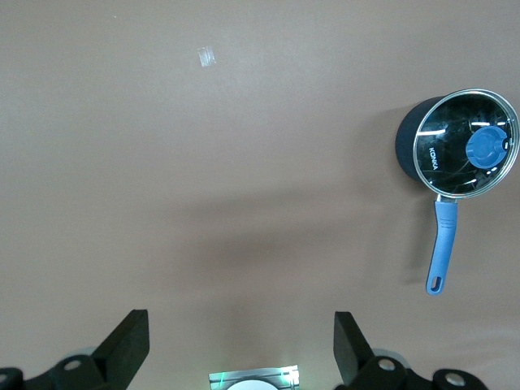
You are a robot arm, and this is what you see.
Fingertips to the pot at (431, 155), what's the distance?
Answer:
About 44.9 centimeters.
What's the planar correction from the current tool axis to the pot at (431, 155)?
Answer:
27.5 centimeters to the right, 10.1 centimeters up.
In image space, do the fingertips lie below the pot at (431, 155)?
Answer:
Yes.
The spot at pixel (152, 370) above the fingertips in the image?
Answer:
No.
